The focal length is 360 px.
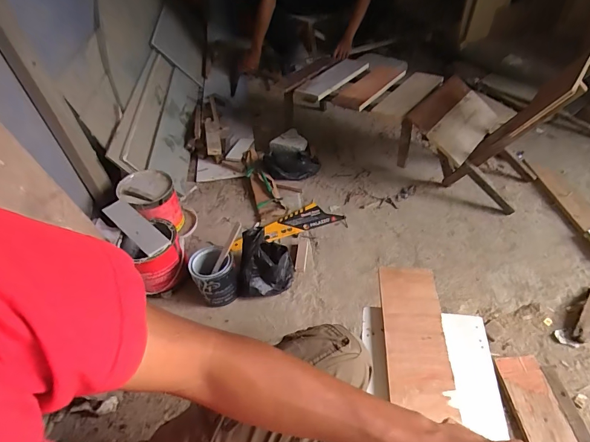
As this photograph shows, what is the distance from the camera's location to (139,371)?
1.013 ft

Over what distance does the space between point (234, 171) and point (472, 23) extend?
1.731 m

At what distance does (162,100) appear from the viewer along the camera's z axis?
60.65 inches

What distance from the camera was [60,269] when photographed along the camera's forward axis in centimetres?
26.6

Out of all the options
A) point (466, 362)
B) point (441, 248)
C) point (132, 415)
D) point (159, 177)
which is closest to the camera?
point (466, 362)

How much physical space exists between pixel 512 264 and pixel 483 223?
0.174m

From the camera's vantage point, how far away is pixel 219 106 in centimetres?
173.2

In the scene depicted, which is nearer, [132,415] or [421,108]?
[132,415]

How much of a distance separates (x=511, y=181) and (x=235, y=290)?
1.024 metres

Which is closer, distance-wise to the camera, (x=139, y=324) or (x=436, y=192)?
(x=139, y=324)

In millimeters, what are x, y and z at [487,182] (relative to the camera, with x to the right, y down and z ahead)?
(627, -127, 1126)

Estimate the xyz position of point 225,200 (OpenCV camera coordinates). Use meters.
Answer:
(-0.235, -0.072, 1.277)

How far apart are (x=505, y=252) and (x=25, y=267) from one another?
1.100m

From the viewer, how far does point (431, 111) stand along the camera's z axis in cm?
116.4

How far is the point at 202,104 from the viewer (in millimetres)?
1781

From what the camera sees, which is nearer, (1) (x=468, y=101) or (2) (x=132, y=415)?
(2) (x=132, y=415)

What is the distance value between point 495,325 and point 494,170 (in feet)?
2.123

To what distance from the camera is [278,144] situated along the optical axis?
1.373m

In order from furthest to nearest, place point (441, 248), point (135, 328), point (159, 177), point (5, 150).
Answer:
point (159, 177) → point (441, 248) → point (5, 150) → point (135, 328)

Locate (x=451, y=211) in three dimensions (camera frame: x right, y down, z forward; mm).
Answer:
(518, -33, 1156)

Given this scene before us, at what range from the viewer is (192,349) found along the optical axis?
33.3cm

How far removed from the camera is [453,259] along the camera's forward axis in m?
1.017

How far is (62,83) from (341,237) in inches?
37.76
